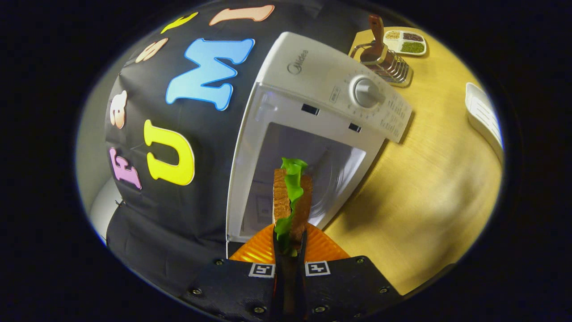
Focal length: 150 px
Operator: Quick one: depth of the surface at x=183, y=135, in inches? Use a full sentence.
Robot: In this image, the depth of the surface at x=183, y=135 is roughly 17.0 inches.
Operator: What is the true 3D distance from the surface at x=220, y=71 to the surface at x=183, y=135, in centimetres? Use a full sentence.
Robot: A string stretched from the surface at x=220, y=71 to the surface at x=183, y=135 would measure 30.7 centimetres.
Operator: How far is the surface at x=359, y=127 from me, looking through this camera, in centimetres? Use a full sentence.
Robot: Looking through the camera, the surface at x=359, y=127 is about 17.7 centimetres away.
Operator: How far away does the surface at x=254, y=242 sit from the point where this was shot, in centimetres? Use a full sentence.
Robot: The z-distance from the camera to the surface at x=254, y=242 is 9.4 centimetres.
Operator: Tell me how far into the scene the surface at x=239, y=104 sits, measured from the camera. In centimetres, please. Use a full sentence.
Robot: In this image, the depth of the surface at x=239, y=104 is roughly 43.8 centimetres.
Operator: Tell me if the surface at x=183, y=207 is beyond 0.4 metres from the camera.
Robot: yes
